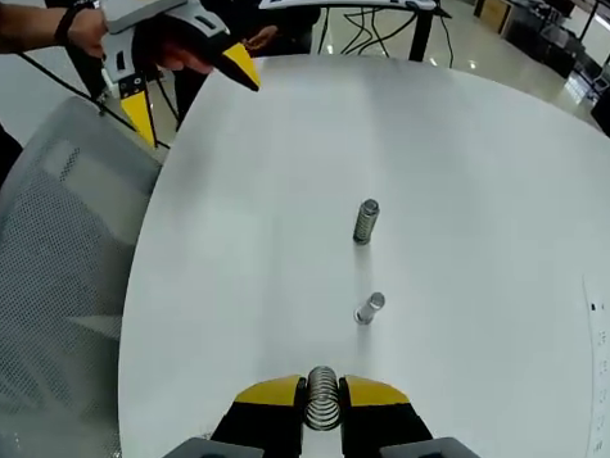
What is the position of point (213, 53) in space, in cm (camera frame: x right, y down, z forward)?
(-7.9, -15.5, 19.1)

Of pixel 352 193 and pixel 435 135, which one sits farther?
pixel 435 135

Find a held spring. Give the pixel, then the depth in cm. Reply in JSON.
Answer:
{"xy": [321, 399], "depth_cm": 9.4}

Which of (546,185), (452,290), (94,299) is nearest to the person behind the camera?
(452,290)

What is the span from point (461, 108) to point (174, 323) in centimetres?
50.2

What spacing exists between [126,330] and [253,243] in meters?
0.167

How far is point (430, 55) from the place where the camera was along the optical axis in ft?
6.455

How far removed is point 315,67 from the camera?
423 mm

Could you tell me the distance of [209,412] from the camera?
0.187 m

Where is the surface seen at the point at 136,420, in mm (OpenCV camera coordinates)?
(-171, 180, 179)

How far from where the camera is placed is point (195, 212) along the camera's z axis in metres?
0.284

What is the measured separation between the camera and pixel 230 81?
0.415 metres

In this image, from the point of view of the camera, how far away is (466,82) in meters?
0.414

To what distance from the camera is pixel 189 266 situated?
254mm

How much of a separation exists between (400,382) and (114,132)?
41.4 centimetres

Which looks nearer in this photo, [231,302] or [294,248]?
[231,302]

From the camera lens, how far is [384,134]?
329mm

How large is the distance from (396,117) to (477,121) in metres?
0.149
